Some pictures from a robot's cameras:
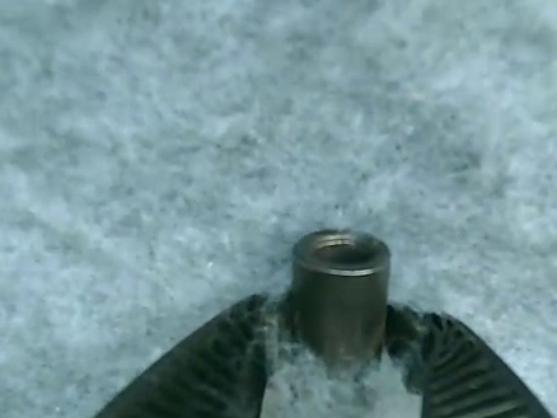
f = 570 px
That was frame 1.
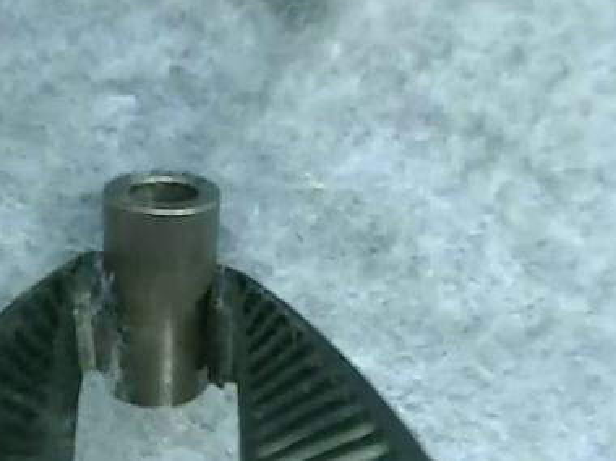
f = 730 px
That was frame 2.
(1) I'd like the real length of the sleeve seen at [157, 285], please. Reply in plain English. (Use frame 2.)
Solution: Roughly 3.7 cm at its longest.
